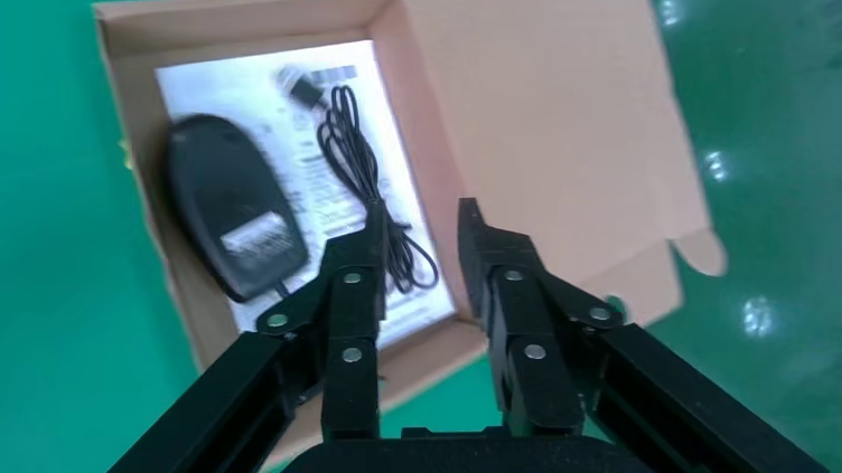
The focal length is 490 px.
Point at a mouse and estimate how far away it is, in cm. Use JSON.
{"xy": [230, 206], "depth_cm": 27.0}
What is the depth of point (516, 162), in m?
0.339
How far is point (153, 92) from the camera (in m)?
0.283
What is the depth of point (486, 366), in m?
0.372
